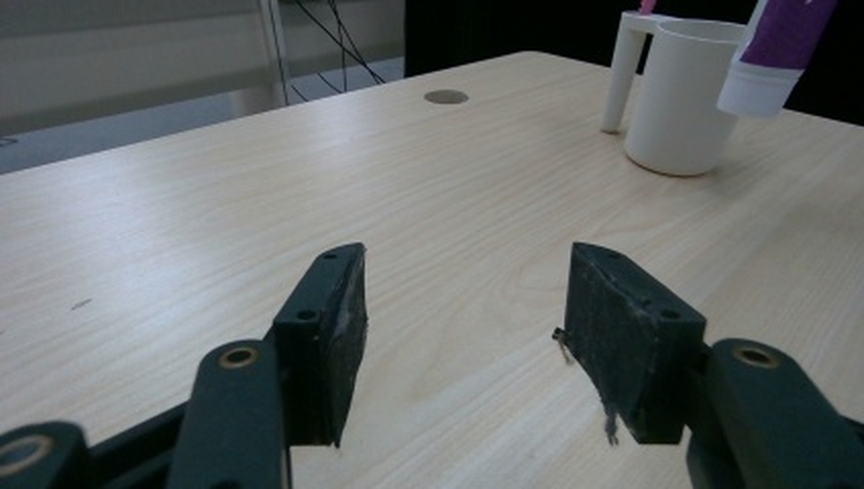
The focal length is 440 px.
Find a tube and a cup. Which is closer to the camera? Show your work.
Tube: pixel (787, 25), depth ≈ 18.7 cm
Cup: pixel (679, 131), depth ≈ 31.8 cm
Compare the depths: 18.7 < 31.8
Closer to the camera: tube
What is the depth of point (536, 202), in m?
0.307
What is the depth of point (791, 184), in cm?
33.4
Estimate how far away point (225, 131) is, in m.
0.395
